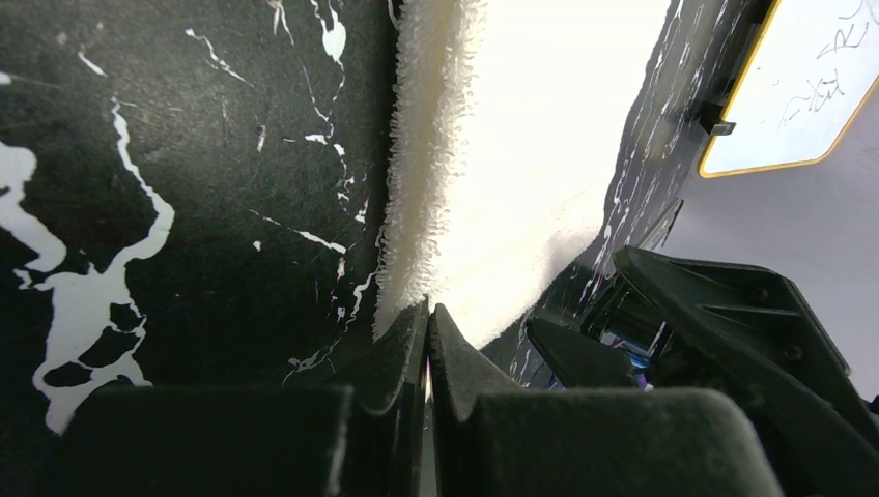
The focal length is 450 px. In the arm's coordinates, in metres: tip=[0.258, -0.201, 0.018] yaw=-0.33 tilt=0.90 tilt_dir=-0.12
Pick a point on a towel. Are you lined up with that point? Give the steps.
Towel: at (520, 69)
Spot straight below the gripper: (410, 300)
Offset right in the image ≈ 0.037 m
Offset up in the image ≈ 0.070 m
Image right, in the arm's axes = (cos(yaw), sin(yaw)) = (cos(-0.33), sin(-0.33)) = (0.946, -0.324)
Image up, in the arm's axes = (-sin(yaw), cos(yaw)) = (0.324, 0.946)
Move = offset right × image right + offset up × image up = 0.037 × (0.946, -0.324) + 0.070 × (0.324, 0.946) = (0.058, 0.054) m
Goal = tip + move = (0.258, -0.201) + (0.058, 0.054) = (0.316, -0.147) m
Distance to move = √(0.058² + 0.054²) = 0.079 m
Lined up (within 0.02 m)? 0.079 ≥ 0.02, so no
